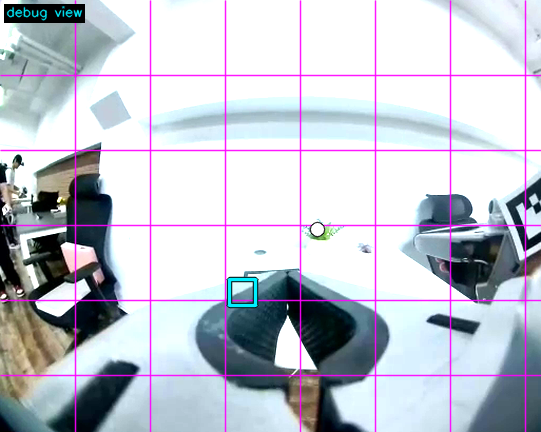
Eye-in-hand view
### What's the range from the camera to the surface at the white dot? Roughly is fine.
About 739 mm

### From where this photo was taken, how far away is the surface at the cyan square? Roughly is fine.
About 85 mm

